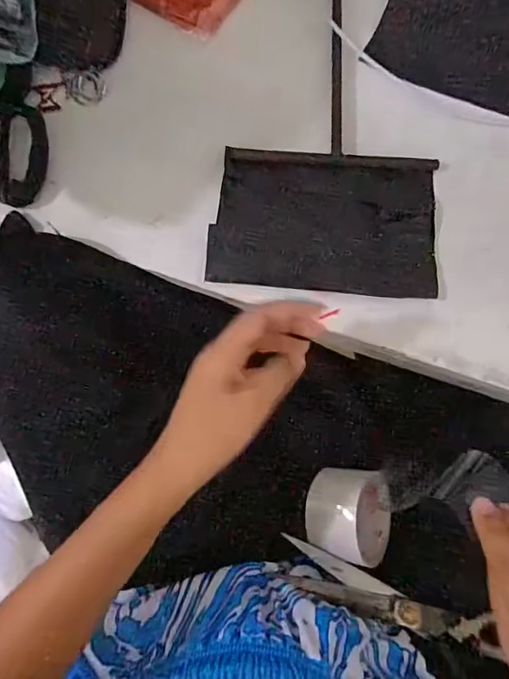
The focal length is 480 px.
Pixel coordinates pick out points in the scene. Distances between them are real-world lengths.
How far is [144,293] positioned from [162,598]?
256mm

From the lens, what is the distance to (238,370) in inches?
11.49

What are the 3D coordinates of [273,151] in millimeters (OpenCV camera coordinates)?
(17, -168, 429)

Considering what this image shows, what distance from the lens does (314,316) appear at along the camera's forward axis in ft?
1.048

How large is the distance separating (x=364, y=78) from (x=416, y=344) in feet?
0.859

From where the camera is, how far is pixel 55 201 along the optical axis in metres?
0.439

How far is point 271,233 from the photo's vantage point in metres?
0.419

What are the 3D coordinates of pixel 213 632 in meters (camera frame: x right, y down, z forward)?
(-0.029, 0.207, 0.349)

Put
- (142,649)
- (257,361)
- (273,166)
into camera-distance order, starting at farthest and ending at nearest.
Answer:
1. (273,166)
2. (142,649)
3. (257,361)

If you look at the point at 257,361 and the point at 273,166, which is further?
the point at 273,166

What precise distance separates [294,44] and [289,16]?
0.032 meters

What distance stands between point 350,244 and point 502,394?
0.176m

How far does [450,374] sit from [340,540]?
0.166 meters

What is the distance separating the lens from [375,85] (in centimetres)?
45.4

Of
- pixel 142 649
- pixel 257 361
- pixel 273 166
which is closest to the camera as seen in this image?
pixel 257 361

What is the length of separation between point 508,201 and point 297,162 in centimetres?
18.4

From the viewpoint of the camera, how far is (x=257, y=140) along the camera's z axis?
0.431 meters

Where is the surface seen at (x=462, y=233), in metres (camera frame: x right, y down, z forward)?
(0.179, -0.091, 0.407)

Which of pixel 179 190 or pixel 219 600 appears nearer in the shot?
pixel 219 600

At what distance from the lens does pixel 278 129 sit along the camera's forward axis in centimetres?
43.5

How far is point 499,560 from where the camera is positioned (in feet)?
0.743

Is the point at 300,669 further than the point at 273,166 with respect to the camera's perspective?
No

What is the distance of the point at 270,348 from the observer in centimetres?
30.8
